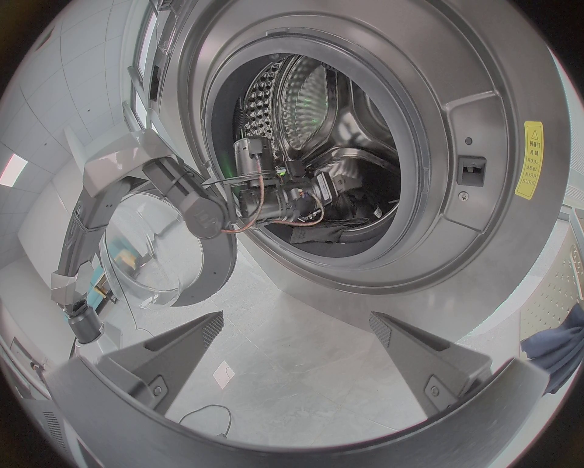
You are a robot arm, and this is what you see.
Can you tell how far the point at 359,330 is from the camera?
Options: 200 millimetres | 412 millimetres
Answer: 412 millimetres
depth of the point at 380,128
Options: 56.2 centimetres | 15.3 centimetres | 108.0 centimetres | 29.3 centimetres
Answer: 29.3 centimetres
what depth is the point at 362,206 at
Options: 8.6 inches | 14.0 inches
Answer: 14.0 inches
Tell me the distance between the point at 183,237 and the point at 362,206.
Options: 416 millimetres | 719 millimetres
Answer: 416 millimetres
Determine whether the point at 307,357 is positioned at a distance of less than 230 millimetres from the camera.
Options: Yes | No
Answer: No
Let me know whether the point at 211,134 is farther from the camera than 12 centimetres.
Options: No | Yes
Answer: Yes
